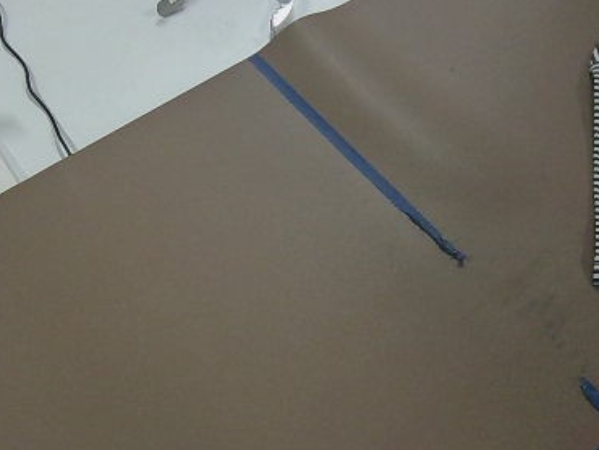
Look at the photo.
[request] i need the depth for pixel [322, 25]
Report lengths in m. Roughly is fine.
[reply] Roughly 0.67 m
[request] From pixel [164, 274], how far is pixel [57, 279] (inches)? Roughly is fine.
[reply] Roughly 3 in
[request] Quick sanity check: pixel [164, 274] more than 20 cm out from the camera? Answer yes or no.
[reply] Yes
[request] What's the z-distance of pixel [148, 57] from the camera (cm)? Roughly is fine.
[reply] Roughly 79 cm
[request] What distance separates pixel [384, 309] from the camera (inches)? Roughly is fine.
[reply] Roughly 21 in
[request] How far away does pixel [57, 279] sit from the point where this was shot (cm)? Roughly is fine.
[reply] Roughly 53 cm
